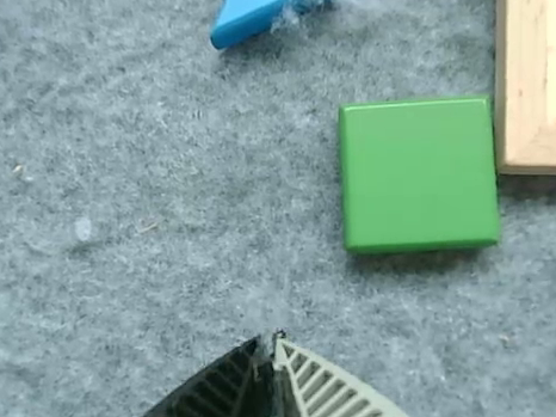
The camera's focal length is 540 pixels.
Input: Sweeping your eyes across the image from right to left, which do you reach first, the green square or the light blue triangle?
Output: the green square
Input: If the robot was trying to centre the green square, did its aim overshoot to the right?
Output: no
